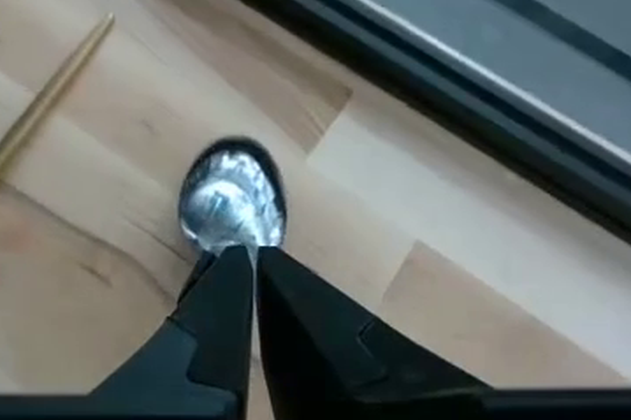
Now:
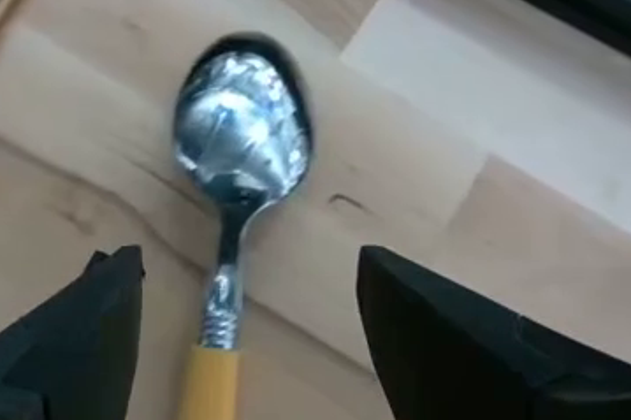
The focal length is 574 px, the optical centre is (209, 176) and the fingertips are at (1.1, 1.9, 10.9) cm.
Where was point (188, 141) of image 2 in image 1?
[191, 217]
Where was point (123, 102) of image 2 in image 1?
[137, 183]
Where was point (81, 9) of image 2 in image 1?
[108, 109]
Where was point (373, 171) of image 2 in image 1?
[330, 248]
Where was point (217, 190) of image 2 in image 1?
[213, 256]
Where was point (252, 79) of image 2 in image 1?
[241, 172]
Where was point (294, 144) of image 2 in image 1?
[274, 224]
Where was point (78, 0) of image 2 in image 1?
[105, 102]
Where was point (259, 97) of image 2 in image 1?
[247, 186]
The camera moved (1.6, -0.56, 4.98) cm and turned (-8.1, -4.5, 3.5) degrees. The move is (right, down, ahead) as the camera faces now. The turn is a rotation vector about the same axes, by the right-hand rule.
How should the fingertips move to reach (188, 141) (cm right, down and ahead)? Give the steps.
Same point in image 1: (191, 217)
Lens distortion: small
Corrected for the turn = (191, 217) rotated by (8.1, 4.5, -3.5) degrees = (236, 135)
Disparity in x = 236 - 188 = 48 px
Pixels from centre = 236 - 209 = 27 px
Depth = (focal length * move right - pixels from centre * move ahead) / disparity = (574 * 1.6 - 27 * 4.98) / 48 = (918.4 - 134.46) / 48 = 783.94 / 48 = 16.3 cm
Right of the camera = (x - centre x) * depth / focal length = (188 - 209) * 16.3 / 574 = -0.6 cm
Down from the camera = (y - centre y) * depth / focal length = (141 - 176) * 16.3 / 574 = -1.0 cm
From the fingertips = (right, down, depth) - fingertips = (-0.6, -1.0, 16.3) - (1.1, 1.9, 10.9) = (-1.7, -2.9, 5.4) cm
Between the fingers? no
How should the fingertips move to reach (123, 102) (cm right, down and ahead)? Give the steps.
Same point in image 1: (137, 183)
Lens distortion: small
Corrected for the turn = (137, 183) rotated by (8.1, 4.5, -3.5) degrees = (180, 105)
Disparity in x = 180 - 123 = 57 px
Pixels from centre = 180 - 209 = -29 px
Depth = (focal length * move right - pixels from centre * move ahead) / disparity = (574 * 1.6 - (-29) * 4.98) / 57 = (918.4 - (-144.42)) / 57 = 1062.82 / 57 = 18.6 cm
Right of the camera = (x - centre x) * depth / focal length = (123 - 209) * 18.6 / 574 = -2.8 cm
Down from the camera = (y - centre y) * depth / focal length = (102 - 176) * 18.6 / 574 = -2.4 cm
From the fingertips = (right, down, depth) - fingertips = (-2.8, -2.4, 18.6) - (1.1, 1.9, 10.9) = (-3.9, -4.3, 7.7) cm
Between the fingers? no
